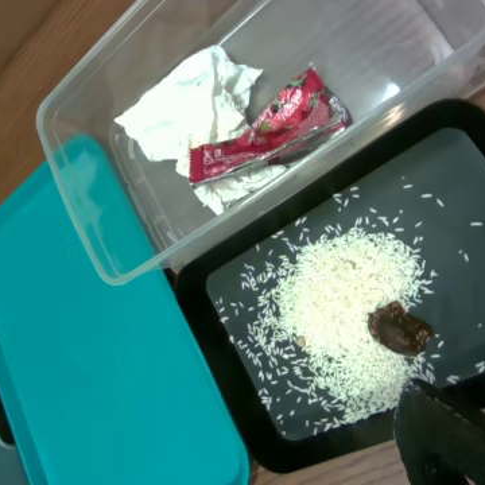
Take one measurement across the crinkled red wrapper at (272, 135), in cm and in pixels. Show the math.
True size ≈ 12.1 cm
Endpoints: (203, 184), (331, 95)
Size in the image = √((331 − 203)² + (184 − 95)²) = 156 px
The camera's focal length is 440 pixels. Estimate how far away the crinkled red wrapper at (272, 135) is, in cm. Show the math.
Depth = focal length × true size / size in the image = 440 × 12.1 / 156 = 34.1 cm
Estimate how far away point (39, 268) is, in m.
0.542
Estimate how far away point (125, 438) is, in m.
0.469
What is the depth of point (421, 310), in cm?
32.2
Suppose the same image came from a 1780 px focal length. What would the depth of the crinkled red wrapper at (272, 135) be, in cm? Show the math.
Depth = focal length × true size / size in the image = 1780 × 12.1 / 156 = 138.1 cm
